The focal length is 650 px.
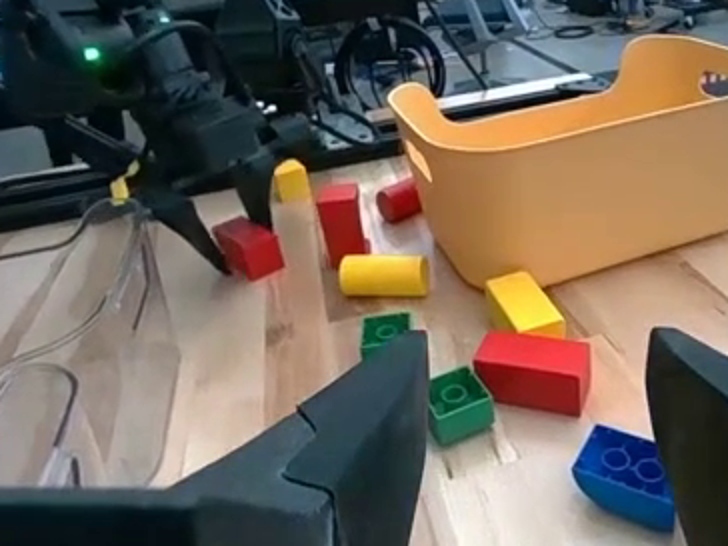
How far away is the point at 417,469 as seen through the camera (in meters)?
0.095

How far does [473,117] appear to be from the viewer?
768 mm

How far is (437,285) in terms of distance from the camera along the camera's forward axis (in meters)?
0.480

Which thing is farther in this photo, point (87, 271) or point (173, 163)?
point (87, 271)

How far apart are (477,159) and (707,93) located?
27.5 centimetres

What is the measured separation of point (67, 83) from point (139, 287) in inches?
5.82

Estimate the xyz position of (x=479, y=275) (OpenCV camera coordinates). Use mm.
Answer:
(81, 1, 447)

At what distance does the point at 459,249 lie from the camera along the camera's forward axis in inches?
17.91

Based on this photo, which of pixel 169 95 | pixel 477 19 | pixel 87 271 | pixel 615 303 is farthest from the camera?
pixel 477 19

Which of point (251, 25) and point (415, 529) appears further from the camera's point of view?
point (251, 25)

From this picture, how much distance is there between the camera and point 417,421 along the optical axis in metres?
0.093

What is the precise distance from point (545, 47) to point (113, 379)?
13.949ft

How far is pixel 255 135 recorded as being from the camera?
489 mm

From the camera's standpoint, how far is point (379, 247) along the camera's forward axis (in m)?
0.547

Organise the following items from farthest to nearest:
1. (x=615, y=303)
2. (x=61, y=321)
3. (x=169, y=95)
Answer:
(x=61, y=321)
(x=169, y=95)
(x=615, y=303)

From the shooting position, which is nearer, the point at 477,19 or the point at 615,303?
the point at 615,303

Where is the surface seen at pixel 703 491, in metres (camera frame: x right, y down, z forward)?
(0.044, 0.028, 0.078)

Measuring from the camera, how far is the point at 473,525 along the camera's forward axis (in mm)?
300

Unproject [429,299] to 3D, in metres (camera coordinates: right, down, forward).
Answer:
(0.048, 0.019, 0.466)

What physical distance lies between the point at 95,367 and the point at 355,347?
16.2 cm

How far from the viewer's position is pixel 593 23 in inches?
180.50

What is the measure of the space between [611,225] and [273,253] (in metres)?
0.265

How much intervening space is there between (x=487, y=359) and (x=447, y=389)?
1.08 inches
